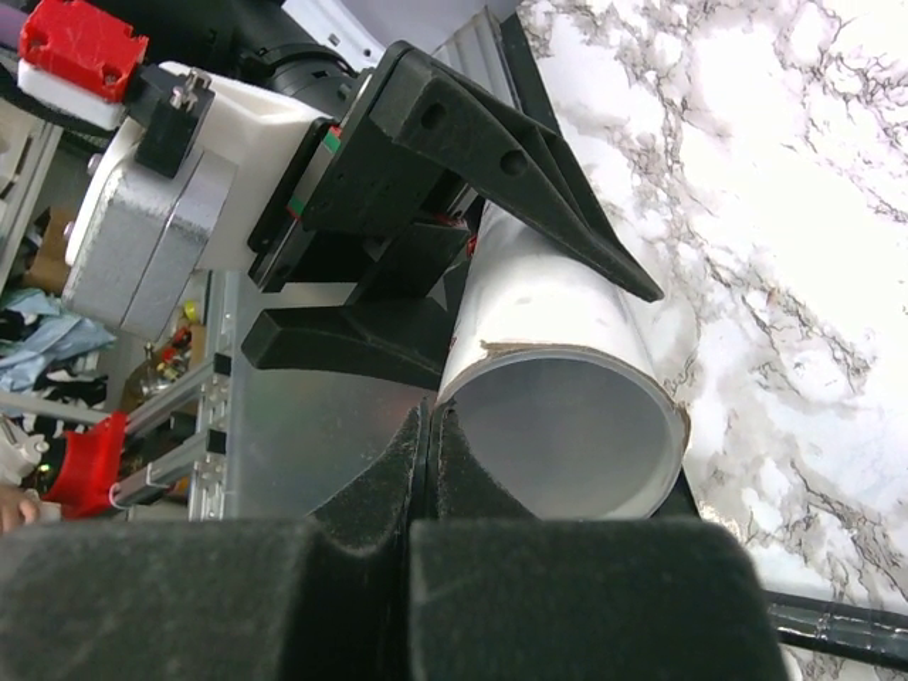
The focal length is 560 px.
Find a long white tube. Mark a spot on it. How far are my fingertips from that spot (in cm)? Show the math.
Where the fingertips would meet: at (435, 417), depth ≈ 14.9 cm
Long white tube: at (565, 414), depth ≈ 16.5 cm
Ahead = object depth - fingertip depth = 16.5 - 14.9 = 1.6 cm
Right of the fingertips ≈ 3.8 cm
Down from the fingertips ≈ 0.2 cm
Distance = sqrt(ahead^2 + right^2 + down^2) = sqrt(1.6^2 + 3.8^2 + 0.2^2) = 4.1 cm
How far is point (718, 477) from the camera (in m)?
0.344
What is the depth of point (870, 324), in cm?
31.9
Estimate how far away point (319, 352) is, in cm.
19.7
